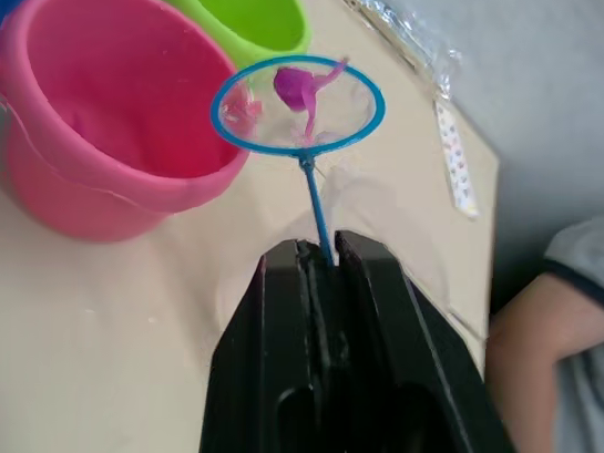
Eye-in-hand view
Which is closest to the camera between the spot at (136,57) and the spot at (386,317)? The spot at (386,317) is in front.
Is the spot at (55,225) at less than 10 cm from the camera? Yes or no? No
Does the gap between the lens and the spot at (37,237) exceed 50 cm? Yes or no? No
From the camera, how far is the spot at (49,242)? Depth: 22.9 cm.
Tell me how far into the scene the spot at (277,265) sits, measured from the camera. Approximately 7.6 cm.
